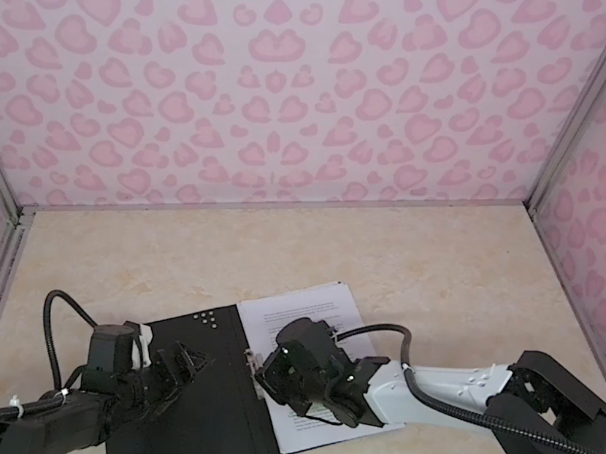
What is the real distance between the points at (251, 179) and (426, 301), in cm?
45.3
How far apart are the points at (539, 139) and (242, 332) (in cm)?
74.1
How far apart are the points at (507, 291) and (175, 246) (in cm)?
68.1
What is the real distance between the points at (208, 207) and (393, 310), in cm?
46.8
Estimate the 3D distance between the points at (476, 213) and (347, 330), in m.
0.55
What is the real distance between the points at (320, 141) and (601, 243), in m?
0.59
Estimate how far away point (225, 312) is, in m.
1.05
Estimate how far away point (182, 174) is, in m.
1.21
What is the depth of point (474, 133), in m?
1.13
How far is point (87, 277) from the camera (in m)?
1.12
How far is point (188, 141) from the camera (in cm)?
114.2
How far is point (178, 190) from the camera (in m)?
1.25
